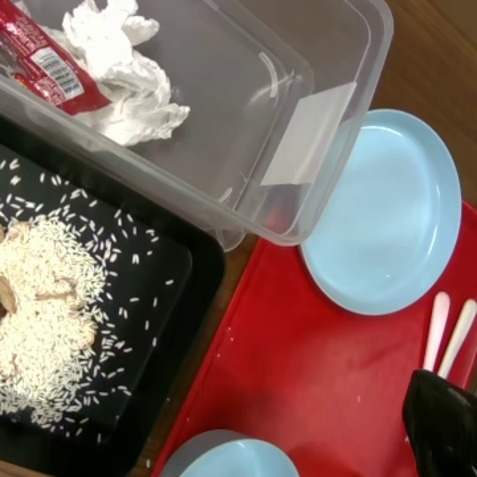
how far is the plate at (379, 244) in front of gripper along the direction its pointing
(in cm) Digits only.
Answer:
29.9
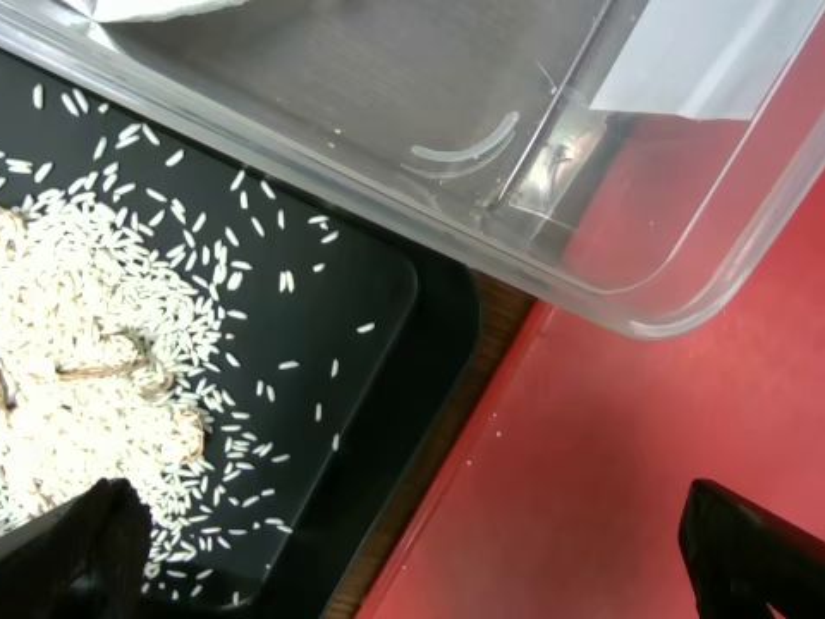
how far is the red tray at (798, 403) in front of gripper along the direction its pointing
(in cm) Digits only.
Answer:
15.1
